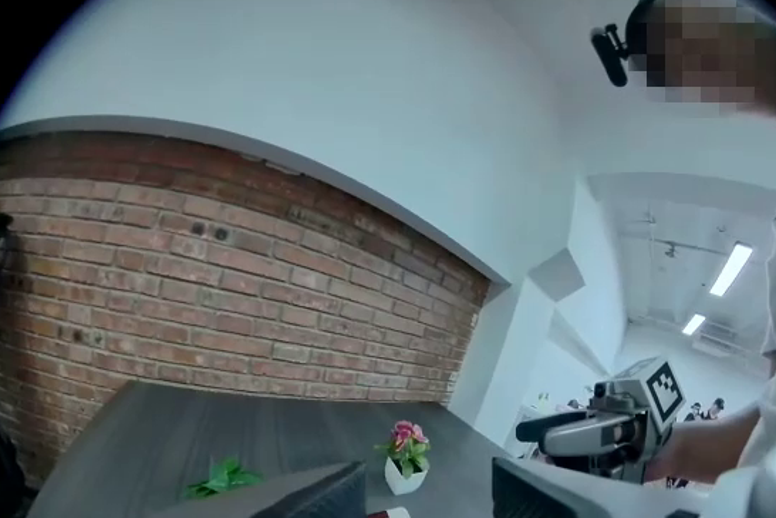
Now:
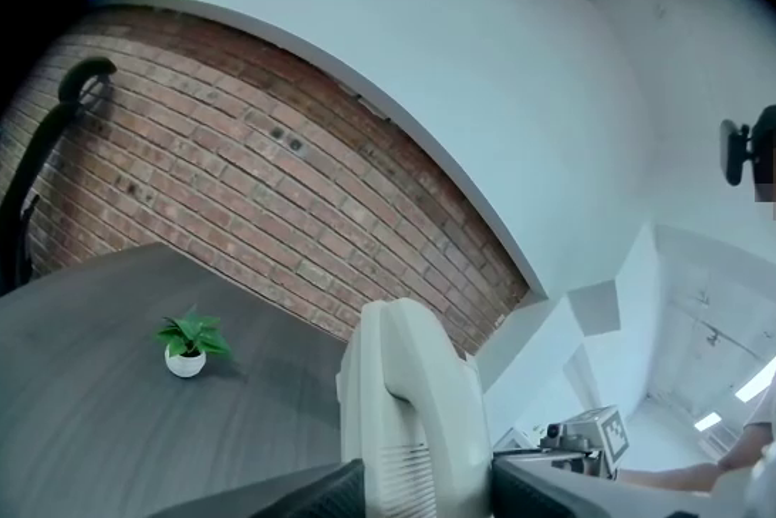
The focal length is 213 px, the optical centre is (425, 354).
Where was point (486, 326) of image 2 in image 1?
[465, 330]
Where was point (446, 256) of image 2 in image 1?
[407, 285]
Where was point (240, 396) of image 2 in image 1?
hidden
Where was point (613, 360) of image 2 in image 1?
[587, 308]
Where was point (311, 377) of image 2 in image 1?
[335, 457]
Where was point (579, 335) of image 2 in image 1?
[550, 303]
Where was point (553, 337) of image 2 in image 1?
[528, 318]
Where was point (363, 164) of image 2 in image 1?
[295, 229]
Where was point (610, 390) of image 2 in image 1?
[593, 333]
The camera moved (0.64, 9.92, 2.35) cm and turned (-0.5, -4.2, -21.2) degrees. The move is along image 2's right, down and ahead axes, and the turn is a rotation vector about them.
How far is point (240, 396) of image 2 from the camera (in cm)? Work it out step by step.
Same point in image 1: hidden, so can't triangulate
Depth ≈ 27.8 cm
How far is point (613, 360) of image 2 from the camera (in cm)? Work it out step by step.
Same point in image 1: (587, 308)
Lens distortion: too large to triangulate
Depth ≈ 148.8 cm
